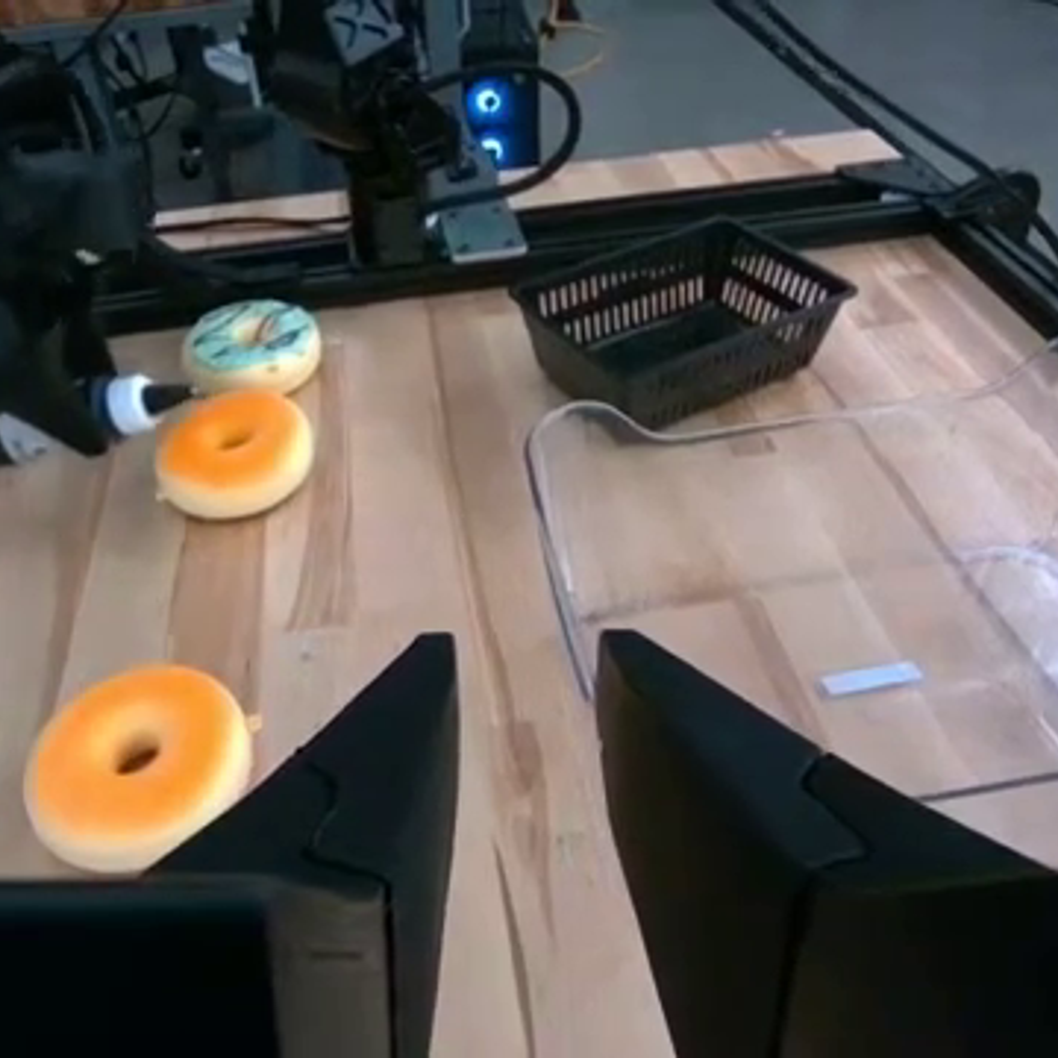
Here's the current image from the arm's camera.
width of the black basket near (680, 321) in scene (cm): 16
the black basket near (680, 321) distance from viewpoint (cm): 58
